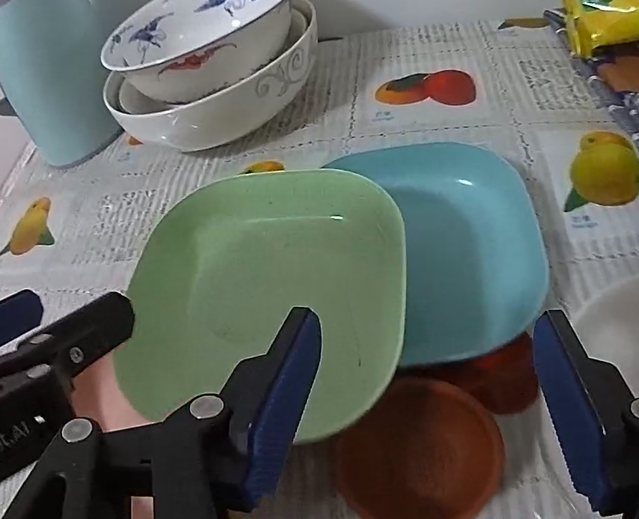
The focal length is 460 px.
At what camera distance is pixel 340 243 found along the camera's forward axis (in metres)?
0.23

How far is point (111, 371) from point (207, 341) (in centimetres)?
8.8

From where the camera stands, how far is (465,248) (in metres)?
0.25

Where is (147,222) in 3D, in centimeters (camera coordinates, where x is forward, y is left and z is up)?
(34.0, 13.5, 2.4)

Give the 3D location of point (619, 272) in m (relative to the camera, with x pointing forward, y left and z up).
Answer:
(0.221, -0.168, -0.011)

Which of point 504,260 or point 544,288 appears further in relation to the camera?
point 504,260

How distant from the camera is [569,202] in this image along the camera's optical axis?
25.6 centimetres

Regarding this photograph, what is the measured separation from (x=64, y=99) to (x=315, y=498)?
0.39 meters

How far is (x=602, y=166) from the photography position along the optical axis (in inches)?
10.25

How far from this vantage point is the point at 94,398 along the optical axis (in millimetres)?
258

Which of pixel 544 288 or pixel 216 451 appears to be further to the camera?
pixel 544 288

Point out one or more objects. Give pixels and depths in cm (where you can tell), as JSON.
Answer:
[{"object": "blue plate", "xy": [463, 244], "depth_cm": 25.3}, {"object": "small brown dish", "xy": [419, 462], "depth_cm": 18.7}, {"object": "green plate", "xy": [268, 290], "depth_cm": 23.7}, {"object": "blue jug", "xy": [35, 49]}]

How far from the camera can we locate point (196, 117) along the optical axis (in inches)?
12.02

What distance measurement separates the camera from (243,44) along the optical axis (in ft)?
0.98

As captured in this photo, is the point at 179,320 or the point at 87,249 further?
the point at 87,249

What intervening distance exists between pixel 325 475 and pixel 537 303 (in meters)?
0.13

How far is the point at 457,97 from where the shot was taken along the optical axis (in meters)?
0.34

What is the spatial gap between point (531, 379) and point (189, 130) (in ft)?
0.90
